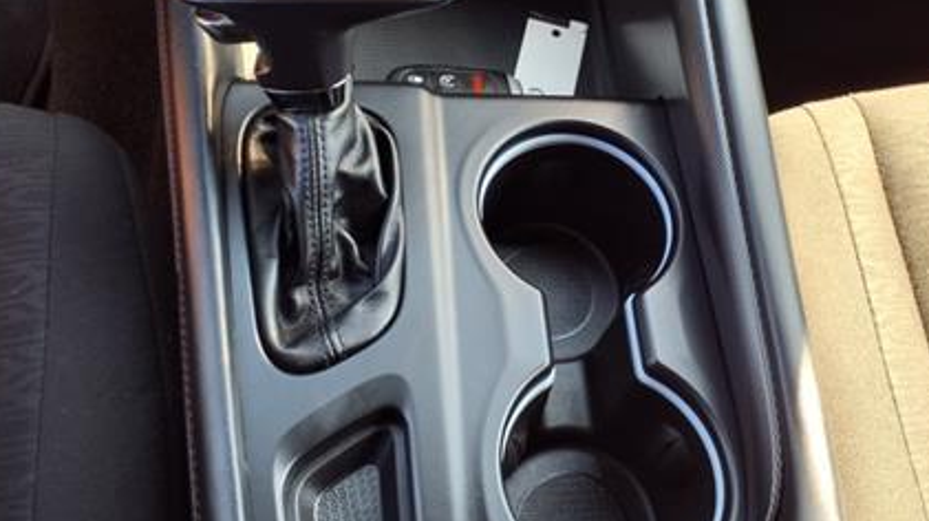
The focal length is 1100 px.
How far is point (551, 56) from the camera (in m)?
0.54
